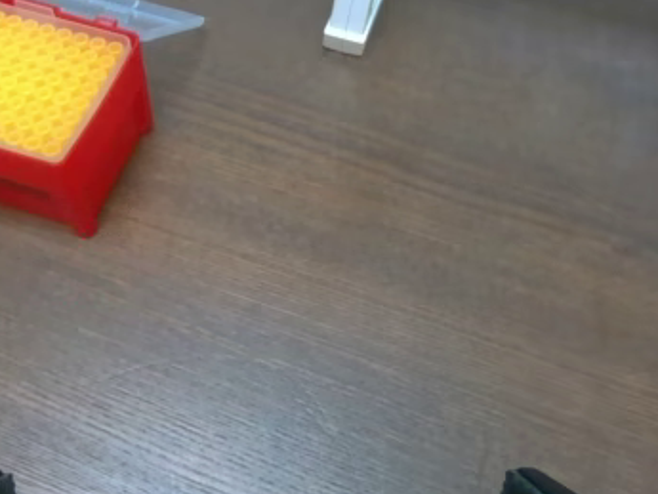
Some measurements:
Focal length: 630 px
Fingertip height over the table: 174 mm
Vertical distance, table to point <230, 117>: 0 mm
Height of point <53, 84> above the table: 58 mm
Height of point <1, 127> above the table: 57 mm
